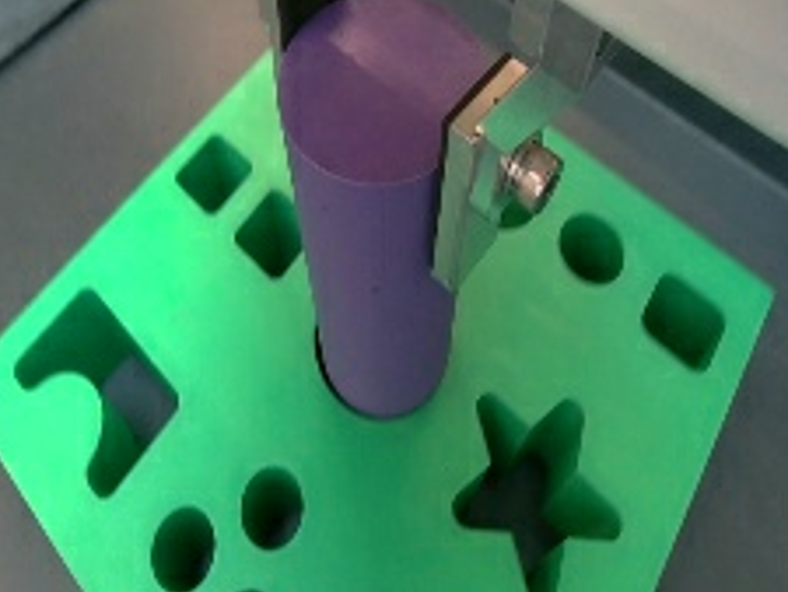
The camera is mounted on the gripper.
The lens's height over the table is 0.242 metres.
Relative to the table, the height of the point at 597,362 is 0.050 metres.
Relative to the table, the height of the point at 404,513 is 0.050 metres.
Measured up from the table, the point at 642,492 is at 0.050 metres.
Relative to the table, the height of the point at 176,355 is 0.050 metres.
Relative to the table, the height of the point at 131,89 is 0.000 metres.
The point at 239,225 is 0.050 metres above the table.
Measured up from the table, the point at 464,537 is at 0.050 metres.
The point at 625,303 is 0.050 metres above the table.
